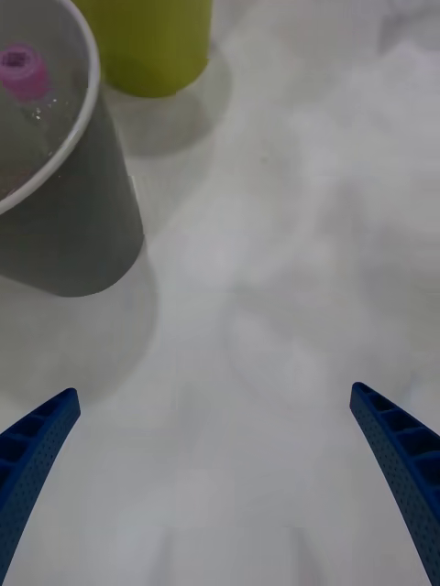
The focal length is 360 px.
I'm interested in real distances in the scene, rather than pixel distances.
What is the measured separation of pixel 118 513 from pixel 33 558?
0.304 ft

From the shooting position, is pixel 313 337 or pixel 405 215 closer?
pixel 313 337

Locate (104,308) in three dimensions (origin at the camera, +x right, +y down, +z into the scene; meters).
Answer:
(-0.132, 0.015, 0.418)

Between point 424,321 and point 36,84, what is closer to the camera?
point 36,84

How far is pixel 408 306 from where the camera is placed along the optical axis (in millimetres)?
405

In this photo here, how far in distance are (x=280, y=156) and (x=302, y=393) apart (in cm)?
29.4

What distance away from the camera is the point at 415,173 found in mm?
448

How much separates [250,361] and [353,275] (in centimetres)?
15.6

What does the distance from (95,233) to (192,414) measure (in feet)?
0.69

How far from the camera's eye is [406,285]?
0.41 m

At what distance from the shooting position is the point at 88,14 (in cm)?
38.1

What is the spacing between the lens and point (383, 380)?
386mm

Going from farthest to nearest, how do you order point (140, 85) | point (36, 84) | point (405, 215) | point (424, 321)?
point (140, 85) > point (405, 215) > point (424, 321) > point (36, 84)

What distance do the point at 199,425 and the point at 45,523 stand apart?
0.601 ft

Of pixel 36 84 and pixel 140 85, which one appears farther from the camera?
pixel 140 85

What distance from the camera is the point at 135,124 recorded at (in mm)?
481

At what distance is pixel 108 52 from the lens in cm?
43.0

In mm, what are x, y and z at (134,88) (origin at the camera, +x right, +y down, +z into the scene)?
(-113, -278, 480)

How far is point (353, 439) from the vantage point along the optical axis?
372mm

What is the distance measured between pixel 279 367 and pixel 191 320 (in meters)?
0.11

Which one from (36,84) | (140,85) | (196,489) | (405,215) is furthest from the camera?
(140,85)

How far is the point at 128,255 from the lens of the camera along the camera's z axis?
40.1 cm

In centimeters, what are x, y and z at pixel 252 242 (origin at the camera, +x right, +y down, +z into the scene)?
(4.1, -6.3, 43.2)
